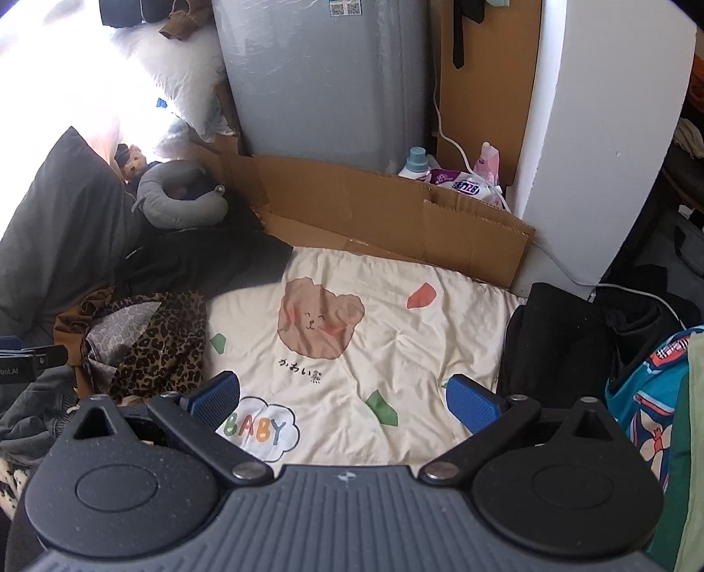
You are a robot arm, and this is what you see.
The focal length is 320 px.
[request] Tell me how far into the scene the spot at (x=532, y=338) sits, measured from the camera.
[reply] It's roughly 60.4 centimetres from the lens.
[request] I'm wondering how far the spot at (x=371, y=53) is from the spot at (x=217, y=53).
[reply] It comes to 44.9 centimetres.
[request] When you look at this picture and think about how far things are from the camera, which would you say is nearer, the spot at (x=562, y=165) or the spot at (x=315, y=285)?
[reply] The spot at (x=562, y=165) is closer.
